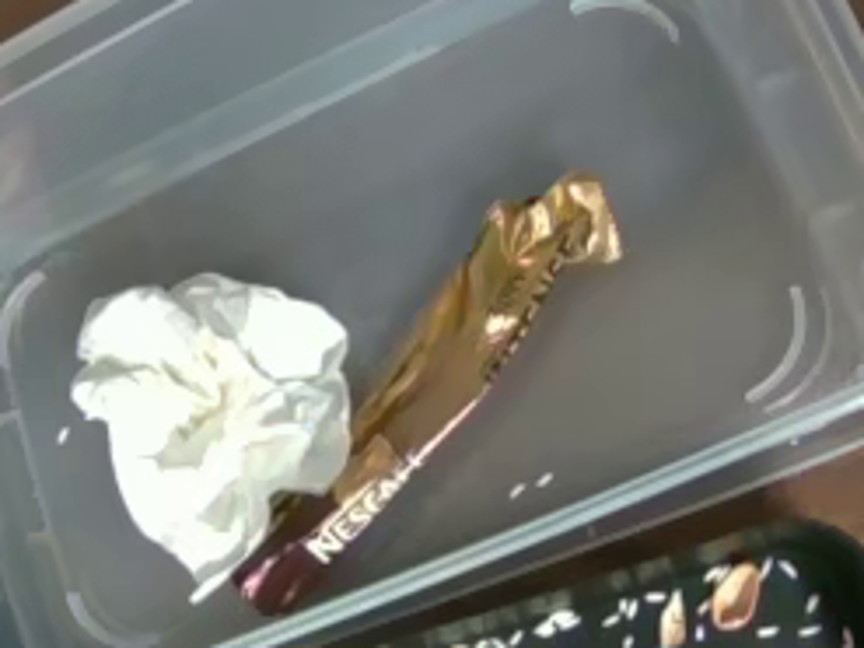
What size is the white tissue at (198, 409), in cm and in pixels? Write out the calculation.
Actual span ≈ 8.4 cm
Edge pixels: (115, 476), (323, 310)
Span in the image = sqrt((323 - 115)^2 + (476 - 310)^2) = 266 px
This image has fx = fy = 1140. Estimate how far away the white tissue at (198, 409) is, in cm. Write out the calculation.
Distance from the camera = focal length * actual span / span in the image = 1140 * 8.4 / 266 = 36.0 cm
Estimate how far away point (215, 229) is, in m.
0.41
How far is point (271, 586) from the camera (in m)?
0.36
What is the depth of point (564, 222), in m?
0.36
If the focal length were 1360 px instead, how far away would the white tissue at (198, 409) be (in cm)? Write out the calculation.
Distance from the camera = focal length * actual span / span in the image = 1360 * 8.4 / 266 = 42.9 cm
